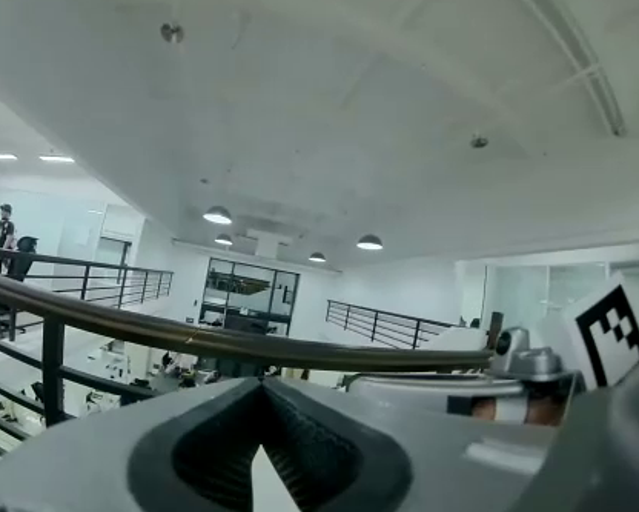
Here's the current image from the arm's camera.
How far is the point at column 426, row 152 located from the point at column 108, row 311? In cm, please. 426.3 cm
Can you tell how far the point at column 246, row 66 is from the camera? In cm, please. 230.2 cm
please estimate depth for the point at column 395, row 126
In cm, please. 320.2 cm
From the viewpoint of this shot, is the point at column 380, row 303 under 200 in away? No
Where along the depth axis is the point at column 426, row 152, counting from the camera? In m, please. 3.572 m
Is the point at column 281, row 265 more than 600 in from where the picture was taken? No
